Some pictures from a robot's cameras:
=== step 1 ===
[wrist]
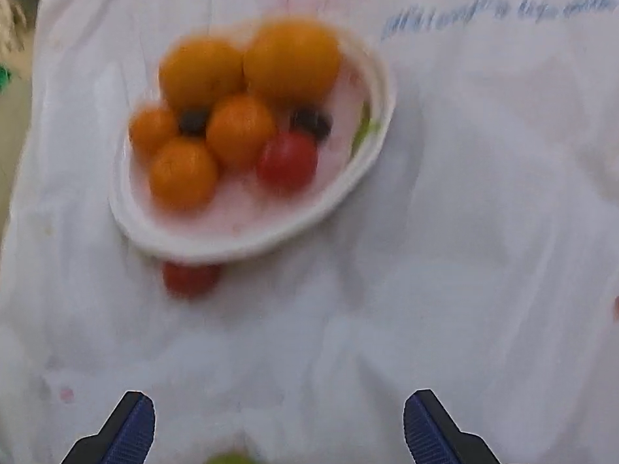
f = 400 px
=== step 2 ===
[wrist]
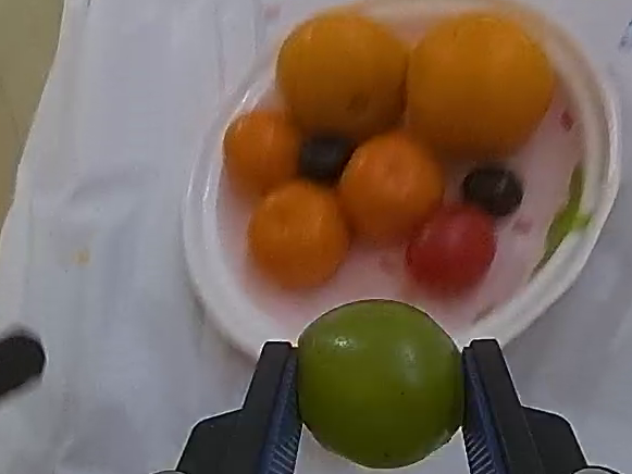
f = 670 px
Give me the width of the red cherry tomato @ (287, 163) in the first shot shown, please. About 3.1 centimetres
